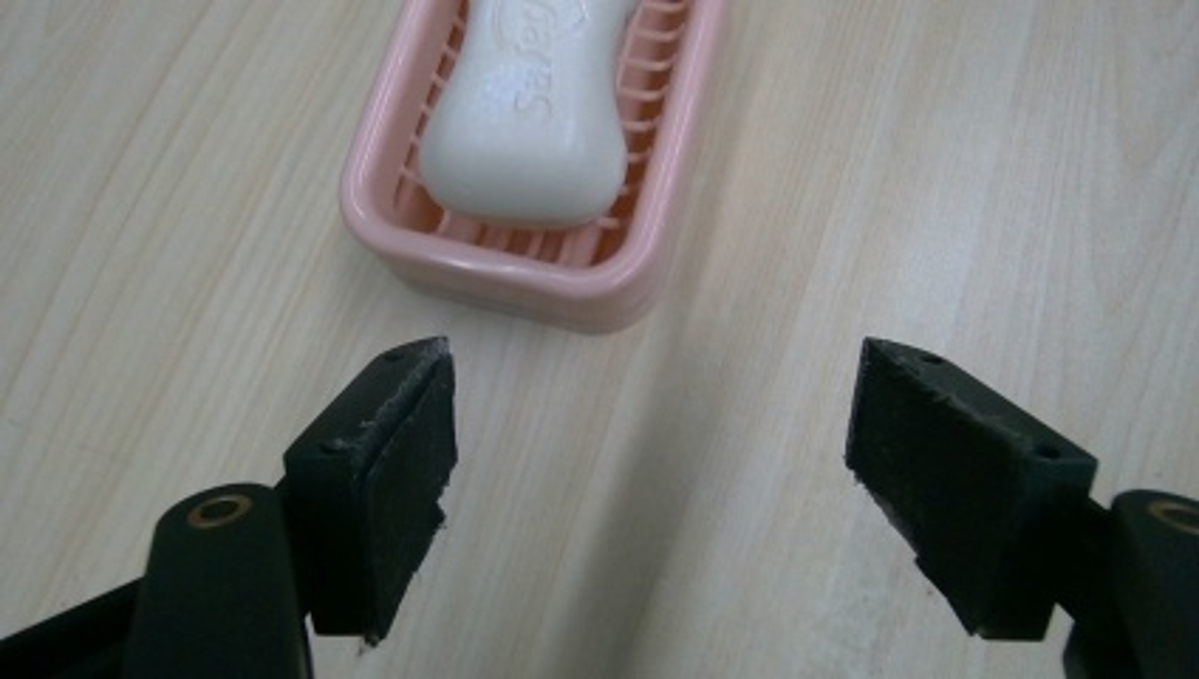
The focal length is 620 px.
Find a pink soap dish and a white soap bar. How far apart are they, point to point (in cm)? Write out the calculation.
Pink soap dish: at (581, 275), depth ≈ 14.8 cm
White soap bar: at (521, 145), depth ≈ 13.9 cm
Gap in the image plane ≈ 3.2 cm
Depth gap = 14.8 − 13.9 = 0.9 cm
Total distance = √(gap in the image plane² + depth gap²) = √(3.2² + 0.9²) = 3.3 cm
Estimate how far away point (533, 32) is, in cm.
14.4
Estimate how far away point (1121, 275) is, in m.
0.169
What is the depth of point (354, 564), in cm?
6.9
